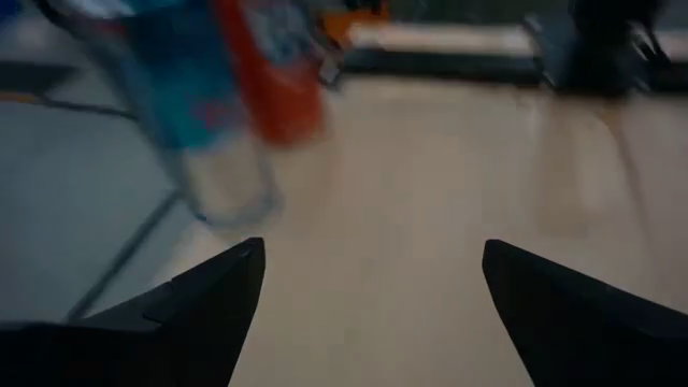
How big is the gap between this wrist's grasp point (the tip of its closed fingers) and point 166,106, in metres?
0.10

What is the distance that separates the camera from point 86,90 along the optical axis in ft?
8.11

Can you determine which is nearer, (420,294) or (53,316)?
(420,294)

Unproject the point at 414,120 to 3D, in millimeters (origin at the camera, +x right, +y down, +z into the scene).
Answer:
(96, -107, 494)

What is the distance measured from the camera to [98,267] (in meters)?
1.44

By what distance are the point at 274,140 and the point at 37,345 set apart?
0.721 ft

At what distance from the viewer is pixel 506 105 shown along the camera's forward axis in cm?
49.2

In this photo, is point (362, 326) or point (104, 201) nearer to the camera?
point (362, 326)

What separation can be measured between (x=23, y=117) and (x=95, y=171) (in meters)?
1.01

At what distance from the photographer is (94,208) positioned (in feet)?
5.51

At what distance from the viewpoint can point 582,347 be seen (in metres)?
0.07

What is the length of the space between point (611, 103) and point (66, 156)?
2.49 metres

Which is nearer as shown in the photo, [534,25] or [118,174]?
[534,25]

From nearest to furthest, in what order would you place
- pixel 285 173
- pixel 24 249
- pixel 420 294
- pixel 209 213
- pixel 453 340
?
pixel 209 213 → pixel 285 173 → pixel 453 340 → pixel 420 294 → pixel 24 249

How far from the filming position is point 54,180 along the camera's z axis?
185.4cm

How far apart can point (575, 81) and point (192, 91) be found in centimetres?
52.4

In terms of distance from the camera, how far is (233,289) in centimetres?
8.3

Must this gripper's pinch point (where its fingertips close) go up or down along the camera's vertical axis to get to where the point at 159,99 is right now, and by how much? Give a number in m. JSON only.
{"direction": "up", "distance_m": 0.058}

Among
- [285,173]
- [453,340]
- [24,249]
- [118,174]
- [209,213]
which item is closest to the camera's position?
[209,213]

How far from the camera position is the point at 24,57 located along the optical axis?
2.98m

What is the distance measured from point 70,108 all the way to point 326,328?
2.85m

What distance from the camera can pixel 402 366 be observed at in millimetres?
282

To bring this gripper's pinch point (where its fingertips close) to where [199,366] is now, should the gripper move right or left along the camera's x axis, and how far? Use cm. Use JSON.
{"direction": "left", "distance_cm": 3.9}

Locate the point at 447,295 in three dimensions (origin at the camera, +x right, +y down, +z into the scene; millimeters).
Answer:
(93, 90, 318)

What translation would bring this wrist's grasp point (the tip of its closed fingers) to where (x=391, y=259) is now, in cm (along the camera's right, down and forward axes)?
(3.5, 4.4, 24.1)

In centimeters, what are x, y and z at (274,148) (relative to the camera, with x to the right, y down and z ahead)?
(-5.2, -3.4, 25.1)

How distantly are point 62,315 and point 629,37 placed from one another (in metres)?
1.80
